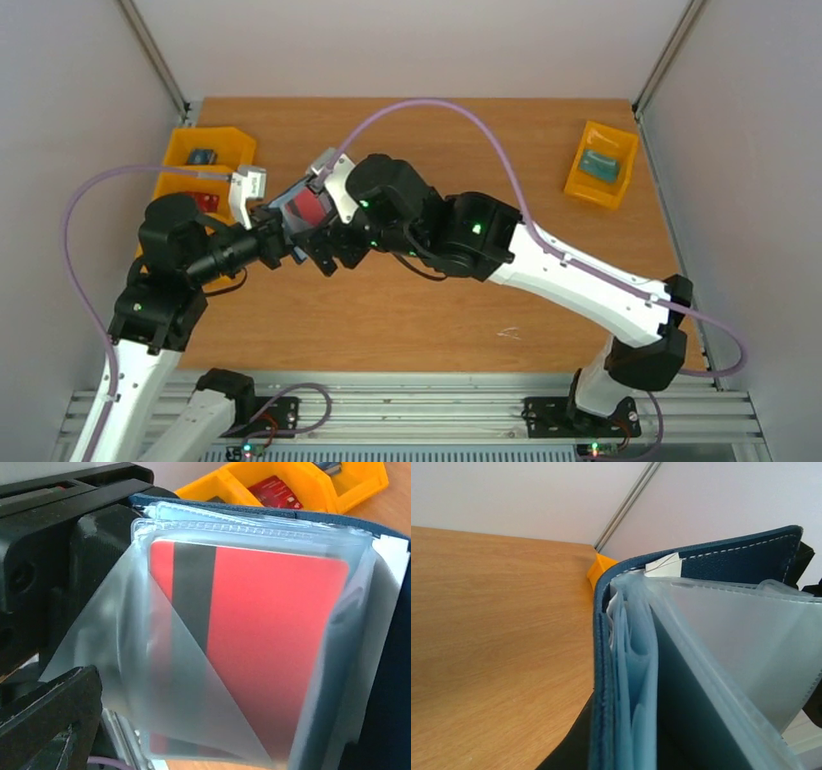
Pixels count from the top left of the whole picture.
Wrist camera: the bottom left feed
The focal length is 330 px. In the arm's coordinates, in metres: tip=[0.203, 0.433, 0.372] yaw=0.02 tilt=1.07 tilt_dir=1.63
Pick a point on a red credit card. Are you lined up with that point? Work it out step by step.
Red credit card: pixel (261, 637)
Spot straight below the gripper: (252, 684)
Error right in the picture: about 0.003 m
Error up in the picture: about 0.010 m
Picture right, in the arm's axes = (cos(yaw), sin(yaw)) = (cos(0.02), sin(0.02)) = (1.000, 0.020)
Picture up, in the arm's axes = (-sin(yaw), cos(yaw)) = (-0.020, 1.000)
Move = error right * picture right + error up * picture up = 0.003 * (1.000, 0.020) + 0.010 * (-0.020, 1.000) = (0.003, 0.010) m
New position = tip + move = (0.203, 0.433) + (0.003, 0.010) = (0.206, 0.443) m
Distance to move = sqrt(0.003^2 + 0.010^2) = 0.010 m
Lined up (within 0.02 m)? 0.010 < 0.02, so yes
